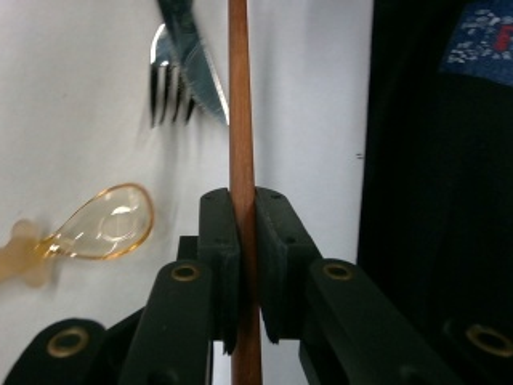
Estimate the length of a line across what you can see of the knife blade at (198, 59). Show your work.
True size ≈ 1.3 cm
Edges: (182, 66), (209, 56)
Size in pixels = √((209 − 182)² + (66 − 56)²) = 29 px
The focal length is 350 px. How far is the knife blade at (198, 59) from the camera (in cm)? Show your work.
Distance from the camera = focal length × true size ÷ size in pixels = 350 × 1.3 ÷ 29 = 15.7 cm
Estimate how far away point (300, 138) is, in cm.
15.5
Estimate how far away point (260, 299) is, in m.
0.088
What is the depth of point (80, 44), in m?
0.167
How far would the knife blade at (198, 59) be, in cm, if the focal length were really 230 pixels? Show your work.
Distance from the camera = focal length × true size ÷ size in pixels = 230 × 1.3 ÷ 29 = 10.3 cm
